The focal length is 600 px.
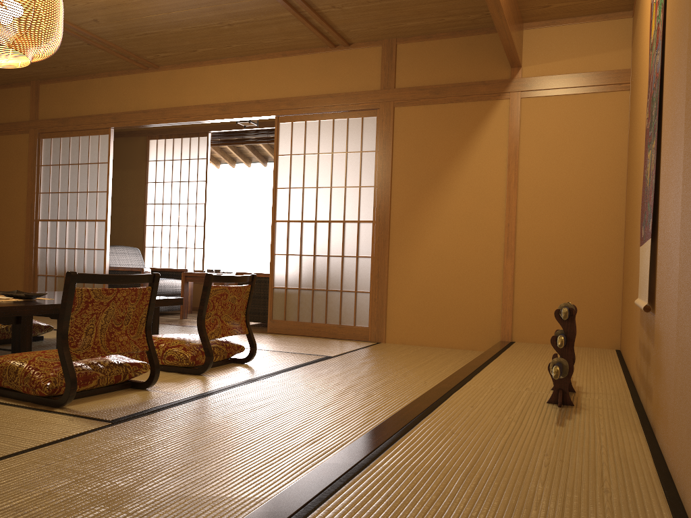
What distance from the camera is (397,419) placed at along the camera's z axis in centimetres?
203

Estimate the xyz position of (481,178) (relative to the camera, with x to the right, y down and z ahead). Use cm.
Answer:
(105, -72, 463)

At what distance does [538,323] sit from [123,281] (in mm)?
3072

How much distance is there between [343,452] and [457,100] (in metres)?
3.69

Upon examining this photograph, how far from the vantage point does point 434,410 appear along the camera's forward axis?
2.17 m

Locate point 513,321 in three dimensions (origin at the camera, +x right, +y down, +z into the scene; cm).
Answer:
(127, 38, 453)

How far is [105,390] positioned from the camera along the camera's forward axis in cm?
267

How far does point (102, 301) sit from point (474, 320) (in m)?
2.95

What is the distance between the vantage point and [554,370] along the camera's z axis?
206 cm

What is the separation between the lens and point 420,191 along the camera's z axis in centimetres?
481

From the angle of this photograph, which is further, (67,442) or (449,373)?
(449,373)

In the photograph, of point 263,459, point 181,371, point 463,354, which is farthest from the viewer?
point 463,354

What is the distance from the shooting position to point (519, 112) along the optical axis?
178 inches

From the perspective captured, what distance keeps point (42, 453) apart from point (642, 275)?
7.57 feet

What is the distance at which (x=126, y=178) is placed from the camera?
26.6 feet

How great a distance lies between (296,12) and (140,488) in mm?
3794

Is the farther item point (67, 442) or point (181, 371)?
point (181, 371)

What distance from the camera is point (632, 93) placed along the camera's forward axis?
396cm

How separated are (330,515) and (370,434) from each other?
617 millimetres

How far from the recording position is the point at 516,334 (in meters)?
4.52

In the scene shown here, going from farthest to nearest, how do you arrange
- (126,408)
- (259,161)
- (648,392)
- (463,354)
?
(259,161) > (463,354) > (126,408) > (648,392)

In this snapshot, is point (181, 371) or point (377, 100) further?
point (377, 100)

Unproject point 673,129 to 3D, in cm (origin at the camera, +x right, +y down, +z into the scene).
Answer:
(97, -42, 177)
